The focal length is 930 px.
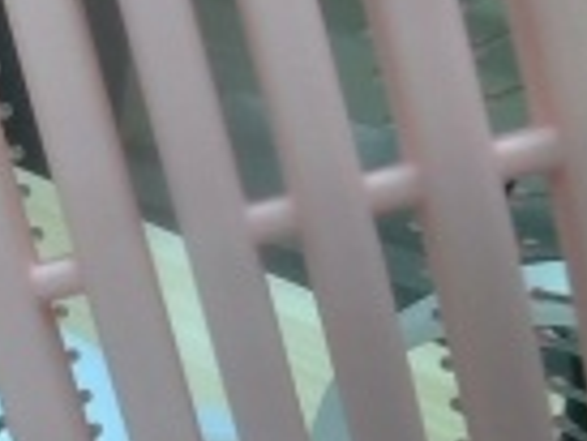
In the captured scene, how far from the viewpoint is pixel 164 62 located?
0.07 meters

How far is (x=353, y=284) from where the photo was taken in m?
0.07

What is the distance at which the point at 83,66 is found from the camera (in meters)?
0.07

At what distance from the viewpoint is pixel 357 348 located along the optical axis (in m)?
0.07

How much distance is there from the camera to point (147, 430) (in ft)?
0.23

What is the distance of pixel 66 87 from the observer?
0.07 meters

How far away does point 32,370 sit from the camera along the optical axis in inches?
2.67

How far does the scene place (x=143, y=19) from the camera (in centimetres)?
6.7

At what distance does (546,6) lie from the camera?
70 mm
